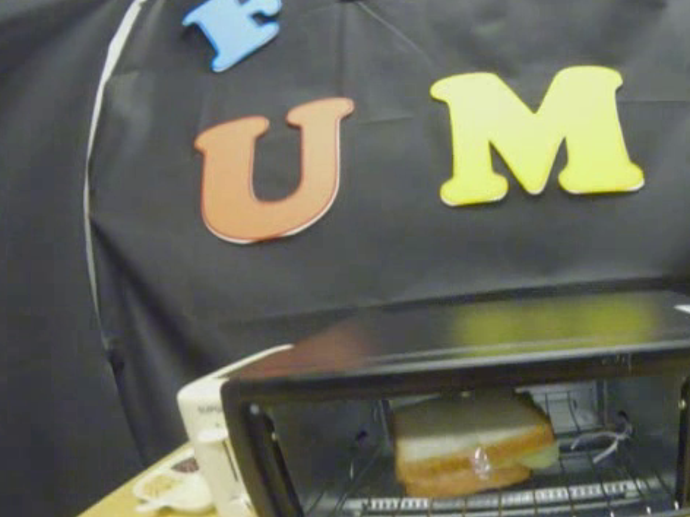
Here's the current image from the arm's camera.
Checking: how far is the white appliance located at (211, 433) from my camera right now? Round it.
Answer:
36cm.
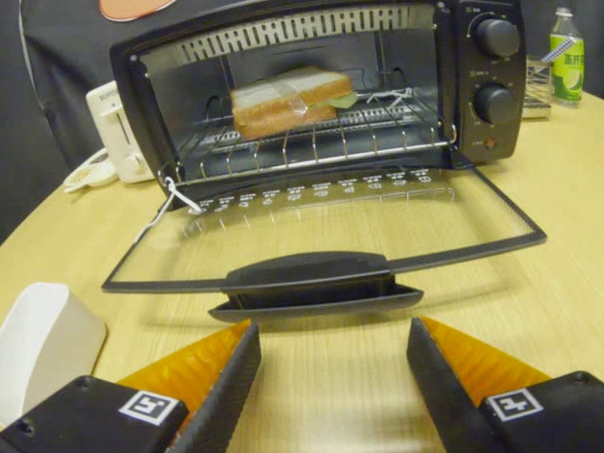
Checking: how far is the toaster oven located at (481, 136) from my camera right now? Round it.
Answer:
23cm.
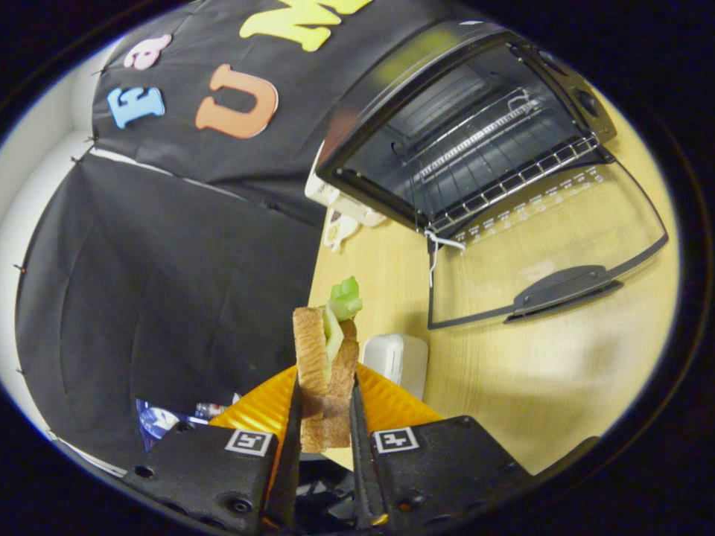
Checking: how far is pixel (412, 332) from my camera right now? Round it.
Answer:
30cm.
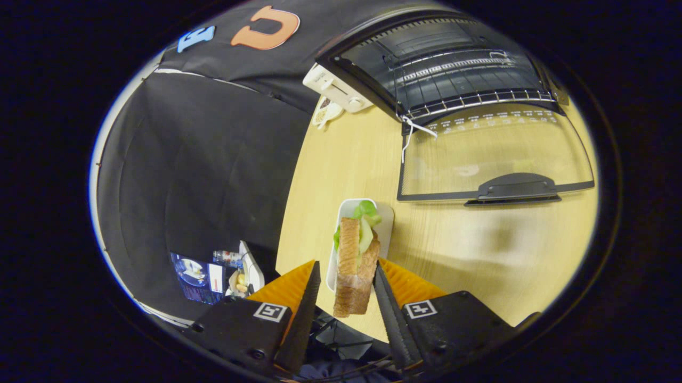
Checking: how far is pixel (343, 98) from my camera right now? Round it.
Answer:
30cm.
